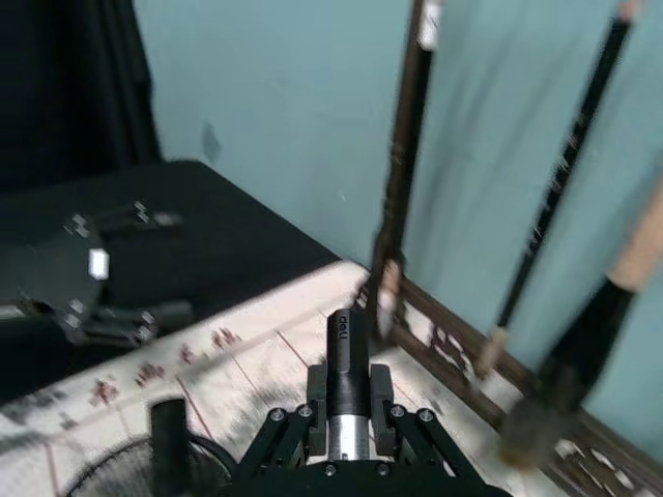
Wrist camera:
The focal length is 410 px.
In the real scene, pixel (622, 349) and pixel (203, 257) are separated by 38 cm, point to point.
In the real scene, pixel (123, 88) and pixel (189, 115) are separated by 20 cm, point to point.
In the real scene, pixel (249, 411) and pixel (125, 259) are separated by 25 cm, point to point.
From the lens, pixel (249, 411) is about 31 cm away.
Seen from the camera, pixel (622, 349) lies at a depth of 29 cm.
Between pixel (189, 115) and pixel (203, 257), the one closer to the camera is pixel (203, 257).
